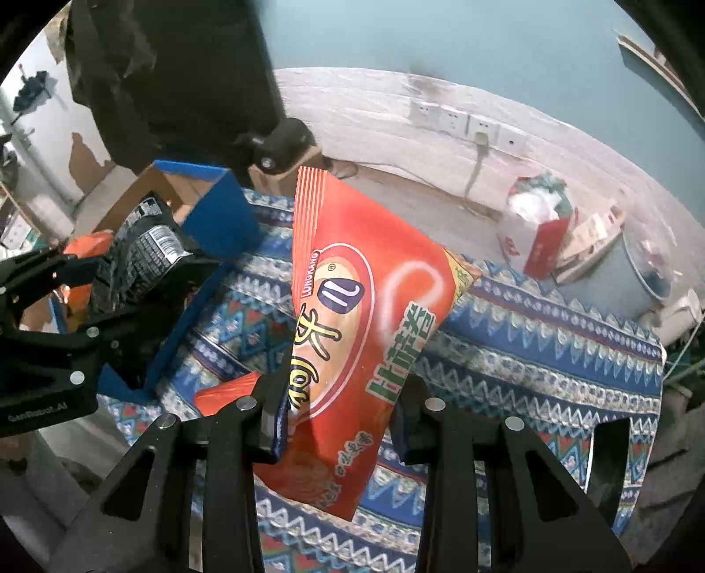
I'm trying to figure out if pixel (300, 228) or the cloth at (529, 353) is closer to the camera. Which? I'd say pixel (300, 228).
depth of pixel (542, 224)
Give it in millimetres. Approximately 469 millimetres.
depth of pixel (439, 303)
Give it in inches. Estimated at 3.8 inches.
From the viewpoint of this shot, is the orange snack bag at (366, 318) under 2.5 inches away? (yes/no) No.
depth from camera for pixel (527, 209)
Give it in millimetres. Depth: 496 millimetres.
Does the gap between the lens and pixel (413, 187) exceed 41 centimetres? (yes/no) Yes.
